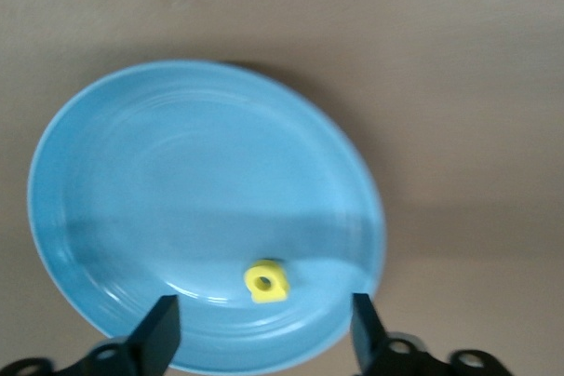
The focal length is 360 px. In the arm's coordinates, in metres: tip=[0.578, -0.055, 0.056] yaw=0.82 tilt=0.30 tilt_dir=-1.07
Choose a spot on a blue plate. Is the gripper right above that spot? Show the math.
Blue plate: at (174, 177)
Going straight down, the gripper lands at: (280, 241)
Offset right in the picture ≈ -0.059 m
Offset up in the picture ≈ 0.041 m
Picture right, in the arm's axes = (cos(yaw), sin(yaw)) = (cos(0.82), sin(0.82)) = (0.682, 0.731)
Picture up, in the arm's axes = (-sin(yaw), cos(yaw)) = (-0.731, 0.682)
Move = offset right · picture right + offset up · picture up = -0.059 · (0.682, 0.731) + 0.041 · (-0.731, 0.682) = (-0.070, -0.015) m
Target = tip + move = (0.578, -0.055) + (-0.070, -0.015) = (0.508, -0.070) m
Length of the move = √((-0.070)² + (-0.015)²) = 0.072 m
Lined up (within 0.02 m)? 0.072 ≥ 0.02, so no
